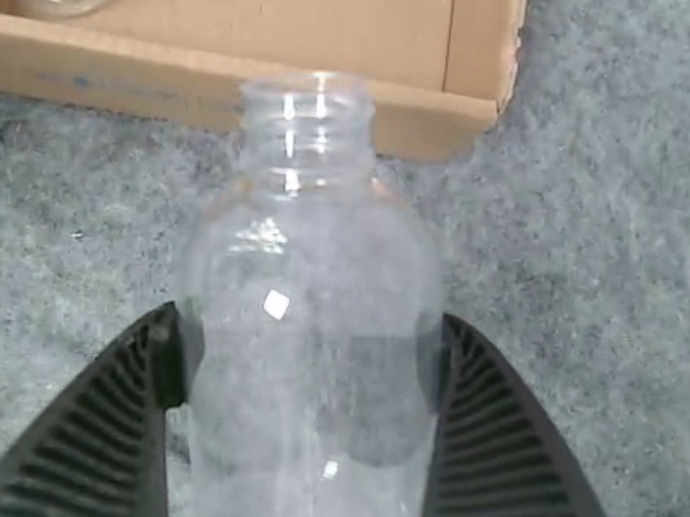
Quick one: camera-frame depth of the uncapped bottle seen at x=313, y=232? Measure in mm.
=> 115
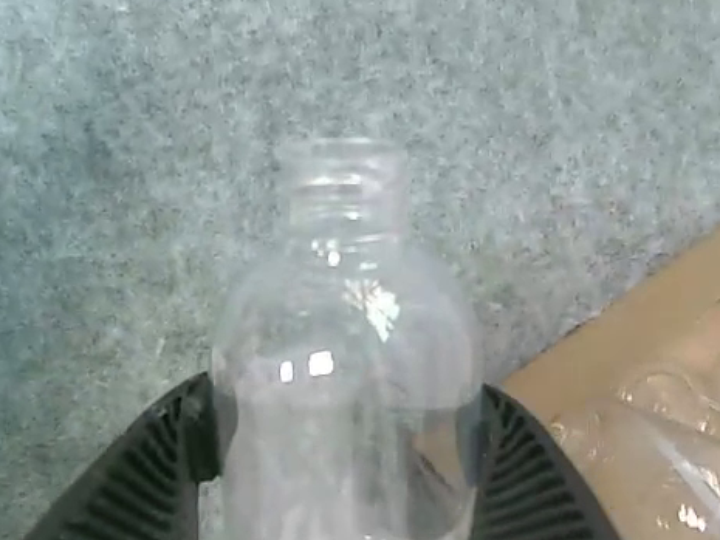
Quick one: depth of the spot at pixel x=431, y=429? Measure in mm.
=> 122
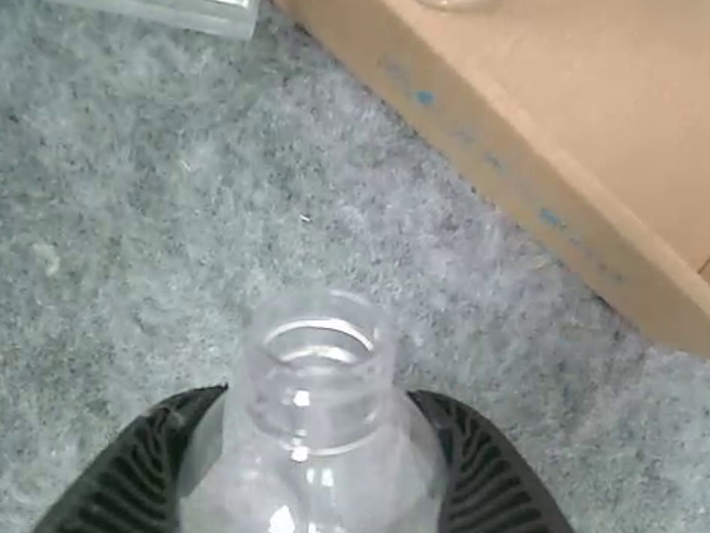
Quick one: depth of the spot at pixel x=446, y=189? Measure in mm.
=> 203
